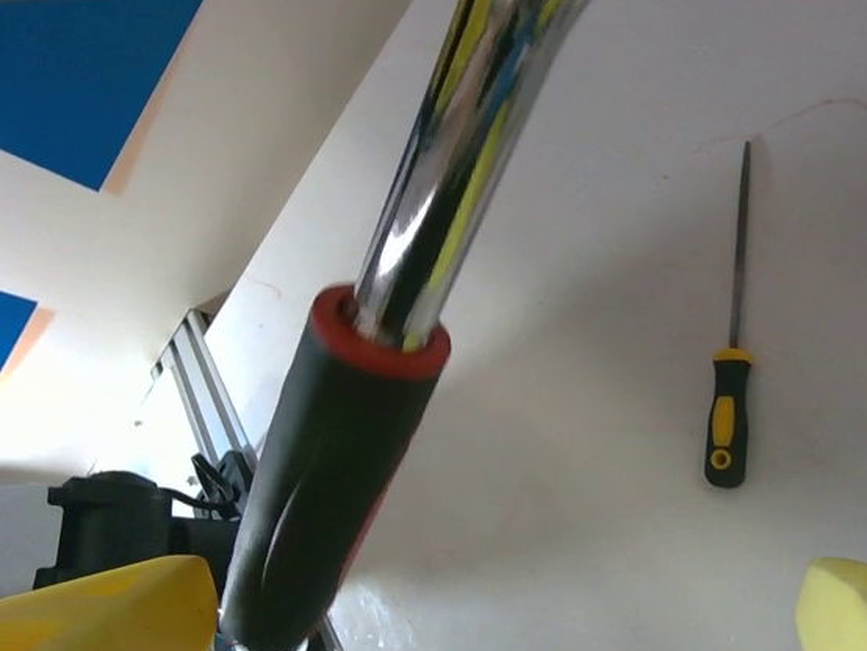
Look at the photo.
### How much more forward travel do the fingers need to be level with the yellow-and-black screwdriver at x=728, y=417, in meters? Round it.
~0.16 m

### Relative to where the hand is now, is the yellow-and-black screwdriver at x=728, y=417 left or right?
right

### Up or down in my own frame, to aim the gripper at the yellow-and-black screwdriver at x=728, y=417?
down

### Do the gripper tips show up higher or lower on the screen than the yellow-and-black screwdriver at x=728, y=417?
lower

